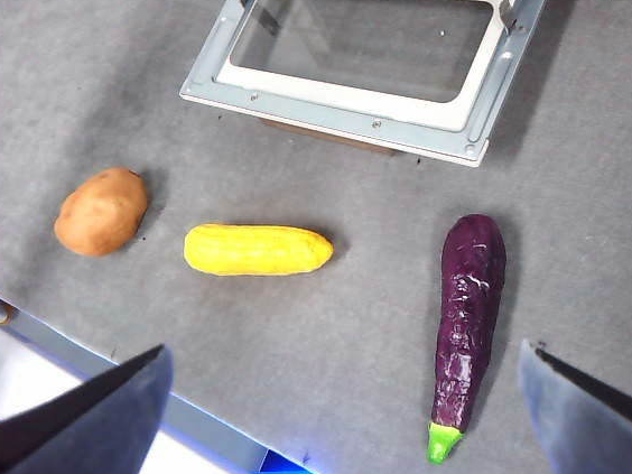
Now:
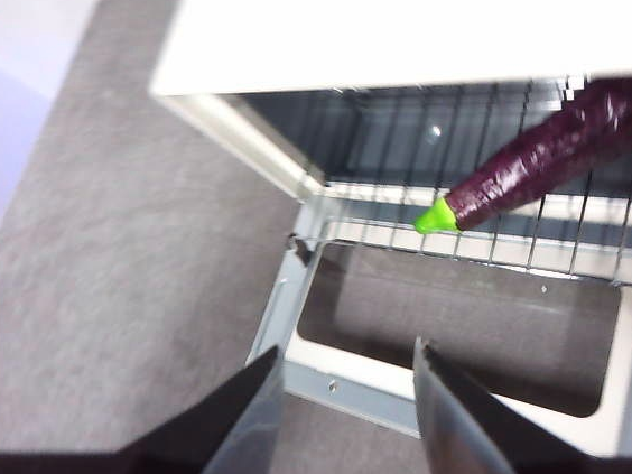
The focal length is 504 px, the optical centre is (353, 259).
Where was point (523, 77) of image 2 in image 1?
out of view
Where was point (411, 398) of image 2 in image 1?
[320, 103]
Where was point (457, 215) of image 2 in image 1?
out of view
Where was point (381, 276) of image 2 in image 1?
[312, 30]
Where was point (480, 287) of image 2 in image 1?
[392, 35]
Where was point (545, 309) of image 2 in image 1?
[440, 50]
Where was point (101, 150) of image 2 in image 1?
out of view
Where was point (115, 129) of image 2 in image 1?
out of view
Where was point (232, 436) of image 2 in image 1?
on the gripper
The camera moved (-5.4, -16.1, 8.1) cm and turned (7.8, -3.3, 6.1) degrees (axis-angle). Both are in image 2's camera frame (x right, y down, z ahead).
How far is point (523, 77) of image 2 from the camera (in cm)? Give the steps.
Match in image 1: out of view, so can't triangulate
Depth ~ 19.4 cm
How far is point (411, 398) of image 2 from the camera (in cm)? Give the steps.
Match in image 1: (320, 103)
Lens distortion: small
Corrected for the turn = (320, 103) rotated by (-7.8, 3.3, -6.1) degrees = (337, 178)
Disparity in y = 178 - 398 = -220 px
Pixels from centre = 178 - 259 = -81 px
Depth = (focal length * move down - pixels from centre * move ahead) / disparity = (504 * (-16.1) - (-81) * 8.1) / (-220) = (-8114.4 - (-656.1)) / (-220) = -7458.3 / (-220) = 33.9 cm
